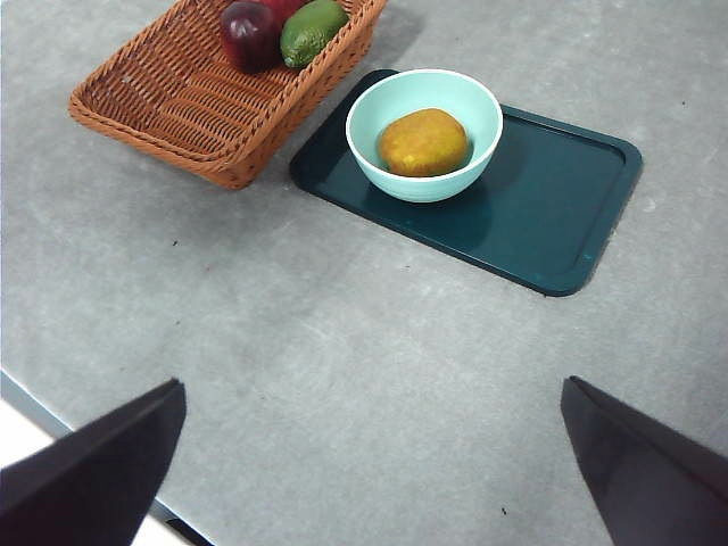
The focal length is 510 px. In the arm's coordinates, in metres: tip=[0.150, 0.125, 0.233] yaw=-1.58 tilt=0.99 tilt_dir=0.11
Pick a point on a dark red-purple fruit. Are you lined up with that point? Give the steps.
Dark red-purple fruit: pixel (250, 32)
Where the gripper would land if lowered straight down: (433, 533)
Error right in the image ≈ -0.139 m
Error up in the image ≈ 0.407 m
Image right, in the arm's axes = (cos(yaw), sin(yaw)) = (cos(-1.58), sin(-1.58)) = (-0.009, -1.000)
Image up, in the arm's axes = (-sin(yaw), cos(yaw)) = (1.000, -0.009)
Move = error right × image right + error up × image up = -0.139 × (-0.009, -1.000) + 0.407 × (1.000, -0.009) = (0.408, 0.135) m
New position = tip + move = (0.150, 0.125) + (0.408, 0.135) = (0.558, 0.260) m
Distance to move = √(0.408² + 0.135²) = 0.430 m
Lined up (within 0.02 m)? 0.430 ≥ 0.02, so no
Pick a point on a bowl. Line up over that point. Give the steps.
Bowl: pixel (372, 113)
Where the gripper would land if lowered straight down: (433, 533)
Error right in the image ≈ -0.029 m
Error up in the image ≈ 0.309 m
Image right, in the arm's axes = (cos(yaw), sin(yaw)) = (cos(-1.58), sin(-1.58)) = (-0.009, -1.000)
Image up, in the arm's axes = (-sin(yaw), cos(yaw)) = (1.000, -0.009)
Move = error right × image right + error up × image up = -0.029 × (-0.009, -1.000) + 0.309 × (1.000, -0.009) = (0.309, 0.026) m
New position = tip + move = (0.150, 0.125) + (0.309, 0.026) = (0.459, 0.151) m
Distance to move = √(0.309² + 0.026²) = 0.310 m
Lined up before the move (within 0.02 m)? 0.310 ≥ 0.02, so no
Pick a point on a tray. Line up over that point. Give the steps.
Tray: pixel (547, 216)
Where the gripper would land if lowered straight down: (433, 533)
Error right in the image ≈ 0.103 m
Error up in the image ≈ 0.220 m
Image right, in the arm's axes = (cos(yaw), sin(yaw)) = (cos(-1.58), sin(-1.58)) = (-0.009, -1.000)
Image up, in the arm's axes = (-sin(yaw), cos(yaw)) = (1.000, -0.009)
Move = error right × image right + error up × image up = 0.103 × (-0.009, -1.000) + 0.220 × (1.000, -0.009) = (0.219, -0.105) m
New position = tip + move = (0.150, 0.125) + (0.219, -0.105) = (0.369, 0.020) m
Distance to move = √(0.219² + (-0.105)²) = 0.243 m
Lined up before the move (within 0.02 m)? 0.243 ≥ 0.02, so no
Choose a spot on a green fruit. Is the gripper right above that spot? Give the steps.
Green fruit: pixel (312, 32)
Where the gripper would land if lowered straight down: (433, 533)
Error right in the image ≈ -0.082 m
Error up in the image ≈ 0.403 m
Image right, in the arm's axes = (cos(yaw), sin(yaw)) = (cos(-1.58), sin(-1.58)) = (-0.009, -1.000)
Image up, in the arm's axes = (-sin(yaw), cos(yaw)) = (1.000, -0.009)
Move = error right × image right + error up × image up = -0.082 × (-0.009, -1.000) + 0.403 × (1.000, -0.009) = (0.404, 0.078) m
New position = tip + move = (0.150, 0.125) + (0.404, 0.078) = (0.554, 0.203) m
Distance to move = √(0.404² + 0.078²) = 0.411 m
Lined up (within 0.02 m)? 0.411 ≥ 0.02, so no
